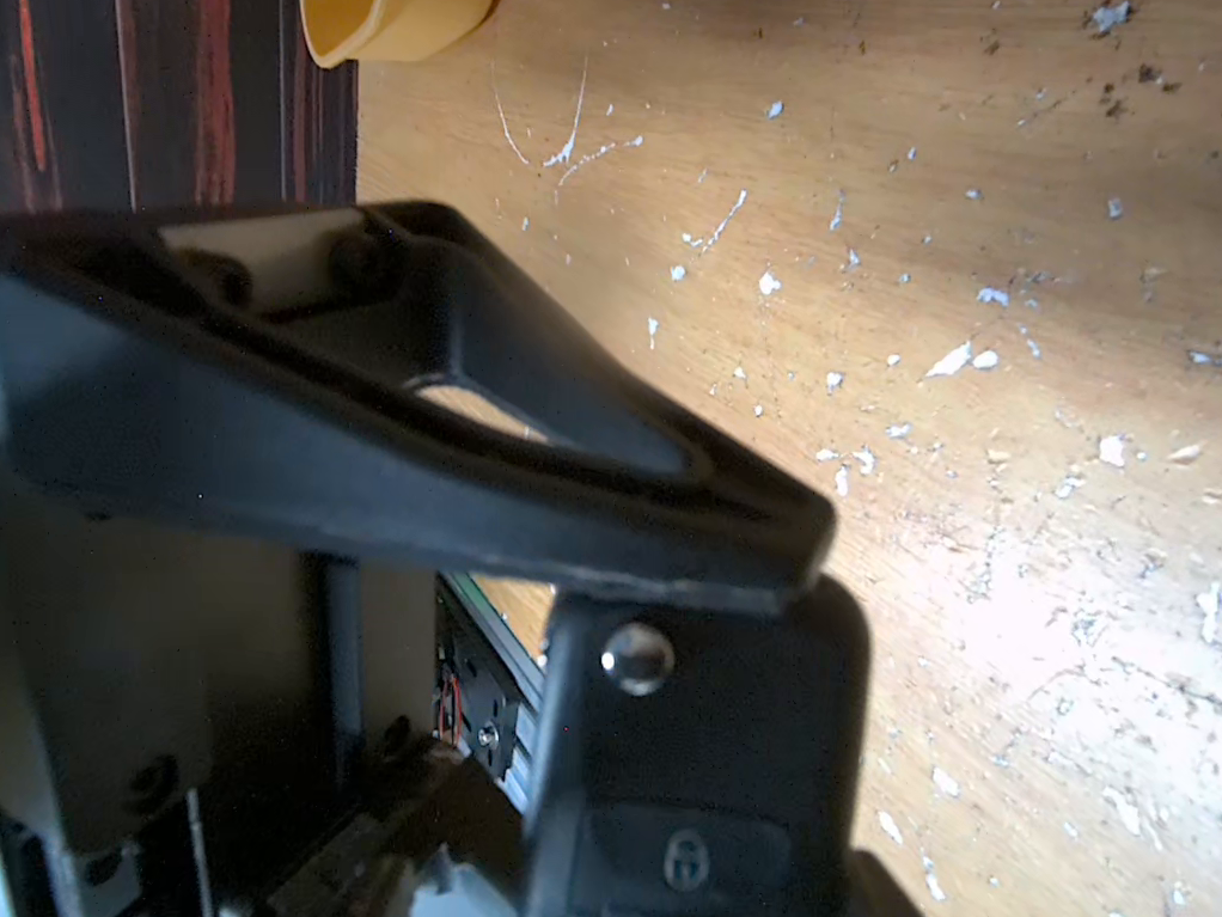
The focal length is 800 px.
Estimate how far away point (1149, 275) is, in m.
0.18
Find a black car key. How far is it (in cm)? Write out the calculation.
Position in the image: (696, 759)
Opposite edges: (527, 832), (843, 867)
Apparent size = √((843 - 527)² + (867 - 832)²) = 318 px
Real size ≈ 3.1 cm
Depth = focal length × real size / apparent size = 800 × 3.1 / 318 = 7.8 cm
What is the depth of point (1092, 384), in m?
0.19
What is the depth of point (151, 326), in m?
0.07
